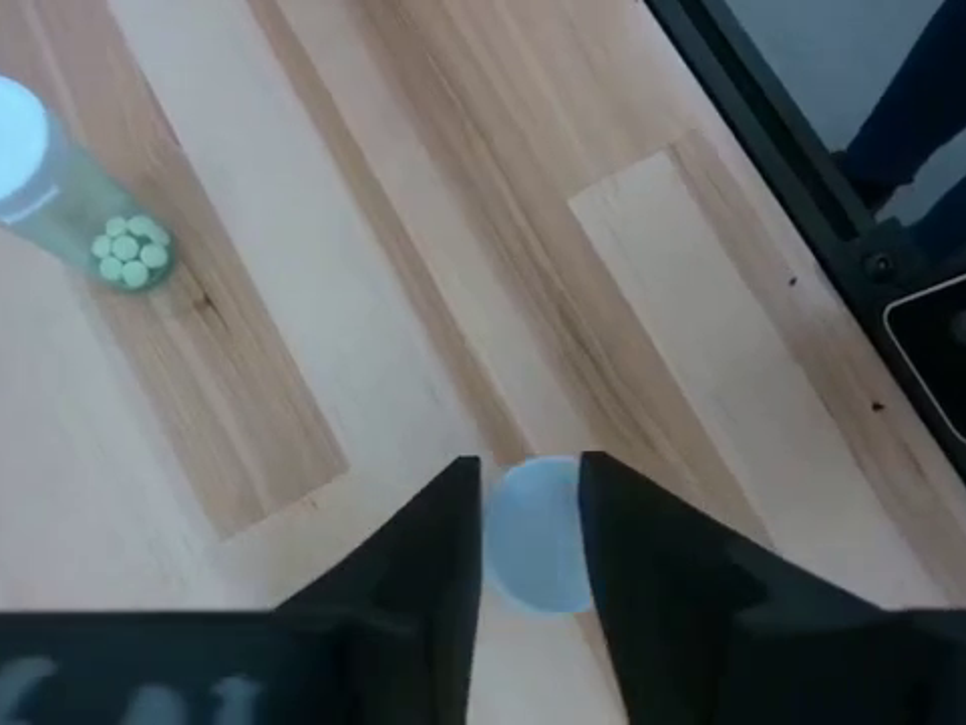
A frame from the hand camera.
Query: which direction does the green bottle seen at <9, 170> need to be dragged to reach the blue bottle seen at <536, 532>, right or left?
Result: right
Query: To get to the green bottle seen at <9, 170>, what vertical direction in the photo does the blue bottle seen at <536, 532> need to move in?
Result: up
